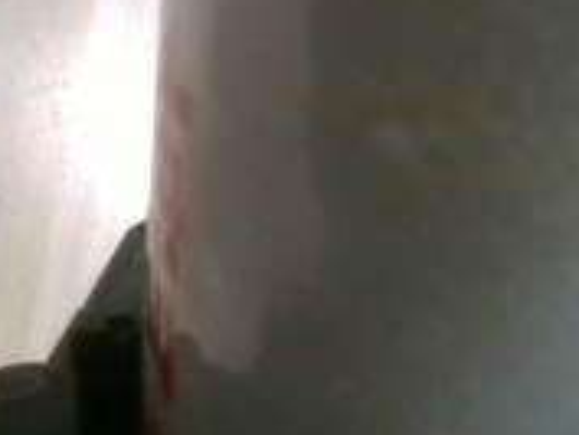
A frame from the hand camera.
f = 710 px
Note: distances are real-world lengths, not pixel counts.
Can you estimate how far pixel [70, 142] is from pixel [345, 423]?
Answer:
It comes to 20.4 centimeters.
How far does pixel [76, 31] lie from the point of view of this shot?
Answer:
That's 23.3 centimeters.
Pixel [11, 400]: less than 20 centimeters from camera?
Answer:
yes
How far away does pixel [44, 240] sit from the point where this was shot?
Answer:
About 23.8 centimeters.
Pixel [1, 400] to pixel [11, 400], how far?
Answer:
Roughly 0.1 centimeters in a straight line.
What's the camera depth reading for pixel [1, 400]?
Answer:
I'd say 7.4 centimeters.
